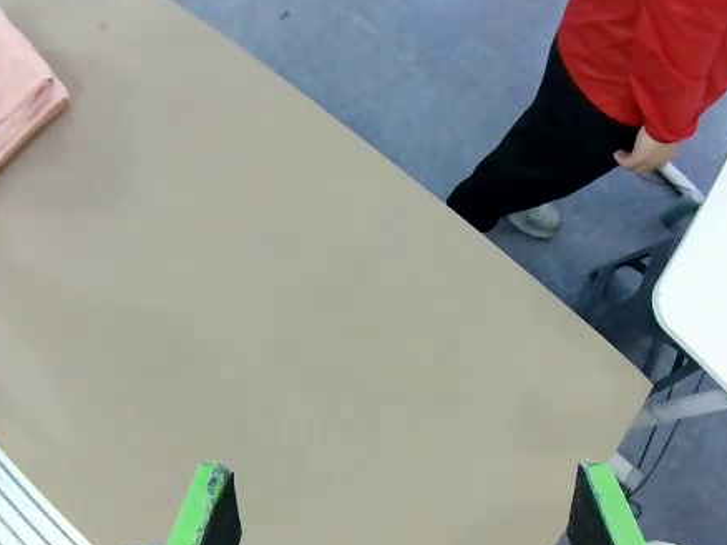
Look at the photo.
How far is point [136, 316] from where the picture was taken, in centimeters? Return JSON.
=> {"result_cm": 68}
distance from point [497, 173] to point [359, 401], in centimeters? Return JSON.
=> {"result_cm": 77}
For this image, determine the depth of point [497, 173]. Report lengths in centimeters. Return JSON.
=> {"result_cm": 129}
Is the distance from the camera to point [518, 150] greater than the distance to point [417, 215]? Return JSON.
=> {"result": true}
